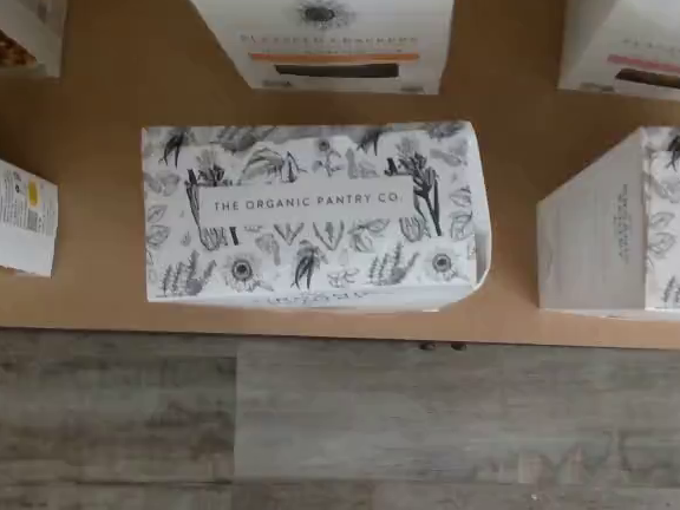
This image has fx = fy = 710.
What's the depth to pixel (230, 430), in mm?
500
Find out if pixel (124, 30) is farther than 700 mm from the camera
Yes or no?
No
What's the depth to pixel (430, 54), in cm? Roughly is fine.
38
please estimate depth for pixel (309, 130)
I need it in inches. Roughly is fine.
10
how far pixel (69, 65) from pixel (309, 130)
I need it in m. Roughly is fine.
0.27
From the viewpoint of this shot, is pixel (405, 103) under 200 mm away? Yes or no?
No
